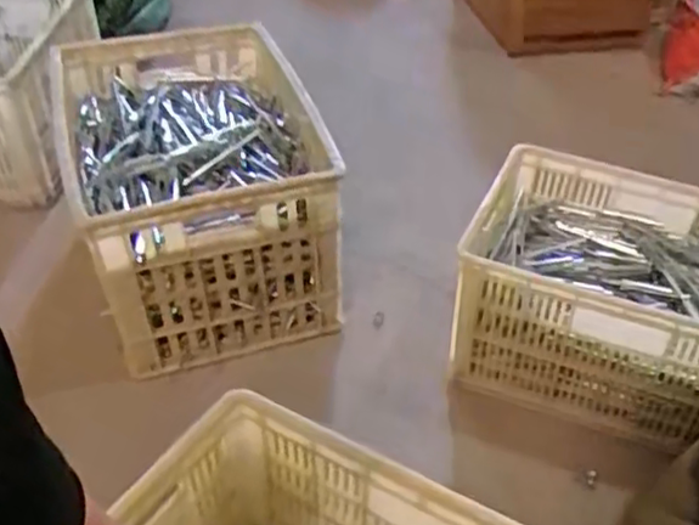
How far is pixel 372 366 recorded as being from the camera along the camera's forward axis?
1210 millimetres

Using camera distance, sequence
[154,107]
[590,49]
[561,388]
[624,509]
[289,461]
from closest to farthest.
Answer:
[289,461] < [624,509] < [561,388] < [154,107] < [590,49]

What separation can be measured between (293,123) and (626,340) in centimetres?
58.6

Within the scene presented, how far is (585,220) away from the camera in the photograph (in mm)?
1212

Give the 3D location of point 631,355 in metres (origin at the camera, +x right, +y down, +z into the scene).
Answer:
(0.372, 0.123, 1.005)

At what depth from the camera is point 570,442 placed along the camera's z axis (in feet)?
3.489

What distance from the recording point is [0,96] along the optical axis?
4.335 feet

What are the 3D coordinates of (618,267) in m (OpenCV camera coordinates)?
(0.385, 0.007, 1.098)

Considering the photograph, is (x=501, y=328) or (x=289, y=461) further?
(x=501, y=328)

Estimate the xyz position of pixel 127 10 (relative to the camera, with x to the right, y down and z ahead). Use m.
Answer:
(-0.467, -0.533, 1.772)

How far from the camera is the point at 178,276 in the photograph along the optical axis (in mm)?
1086

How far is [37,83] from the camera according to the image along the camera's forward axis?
130.6 cm

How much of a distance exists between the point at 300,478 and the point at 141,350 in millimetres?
381

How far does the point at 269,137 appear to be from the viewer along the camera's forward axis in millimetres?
1229

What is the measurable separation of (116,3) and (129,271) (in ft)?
3.038

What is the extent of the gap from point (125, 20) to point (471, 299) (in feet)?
3.651

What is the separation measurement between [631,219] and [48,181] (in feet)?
3.130

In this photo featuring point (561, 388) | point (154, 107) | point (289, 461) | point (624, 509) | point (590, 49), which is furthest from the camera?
point (590, 49)

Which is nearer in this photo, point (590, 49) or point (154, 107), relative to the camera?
point (154, 107)

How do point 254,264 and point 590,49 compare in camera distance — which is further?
point 590,49

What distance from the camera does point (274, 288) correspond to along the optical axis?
1149mm

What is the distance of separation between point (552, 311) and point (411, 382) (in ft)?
0.851

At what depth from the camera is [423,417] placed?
1150 millimetres
